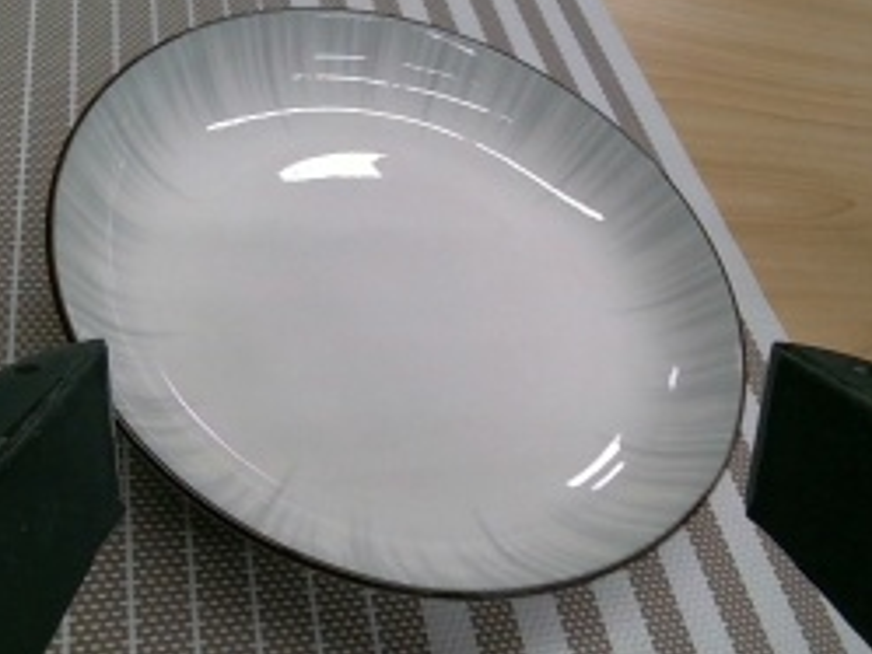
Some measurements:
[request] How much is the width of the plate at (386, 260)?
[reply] About 17.0cm
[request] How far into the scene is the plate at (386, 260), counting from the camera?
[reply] About 22.5cm
